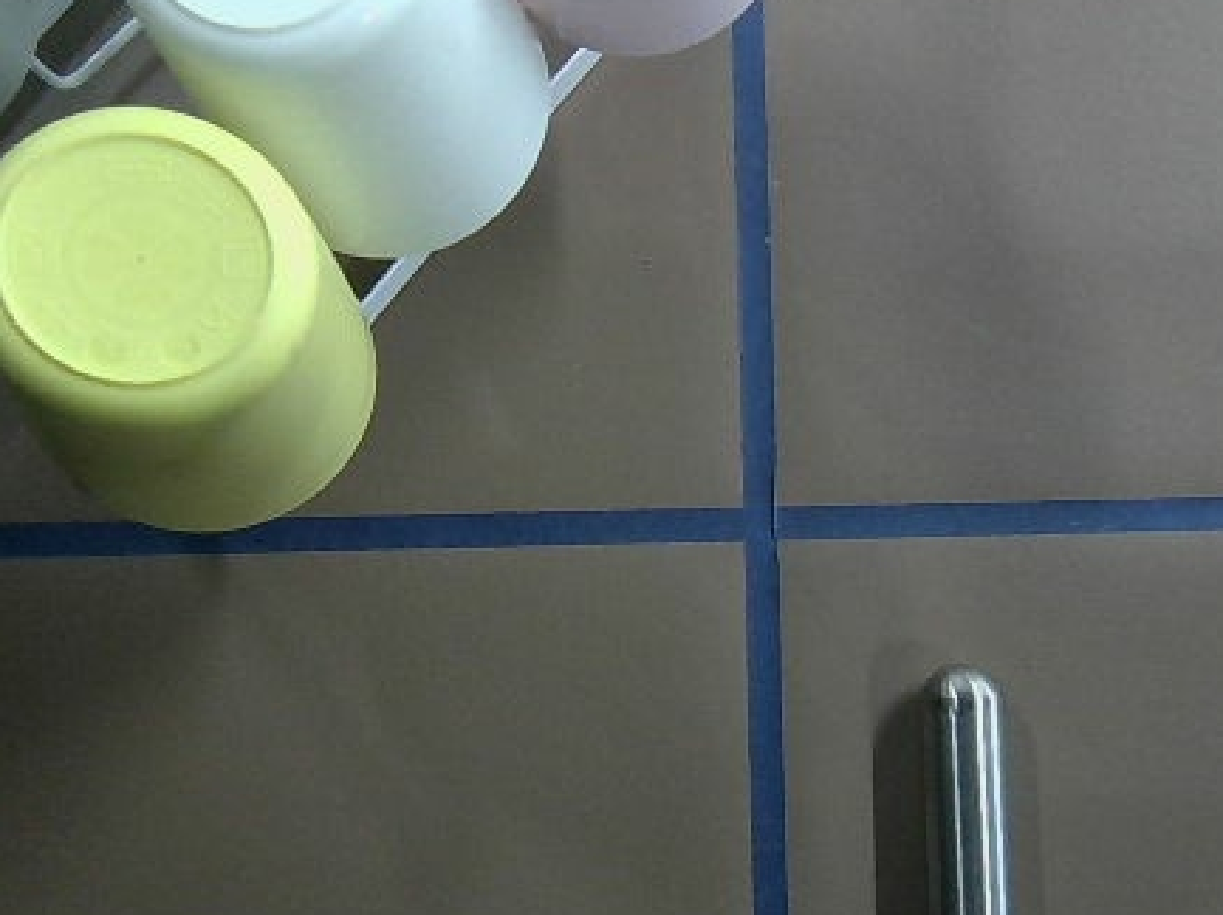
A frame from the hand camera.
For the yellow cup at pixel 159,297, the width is 5.7 cm.
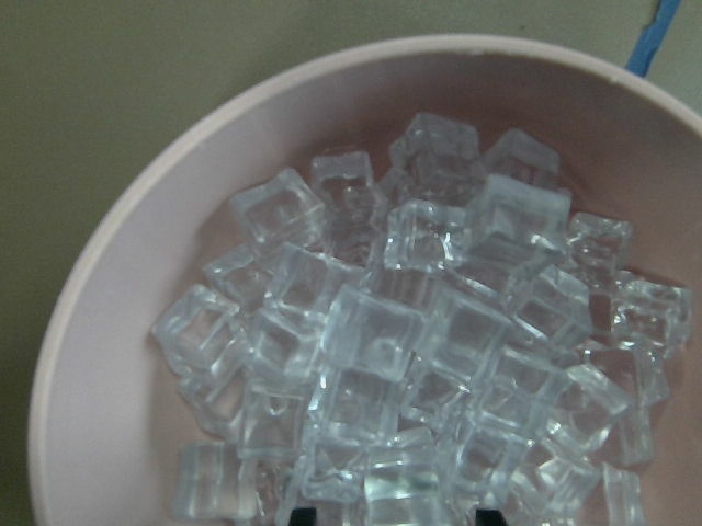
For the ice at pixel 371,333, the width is 2.7 cm.
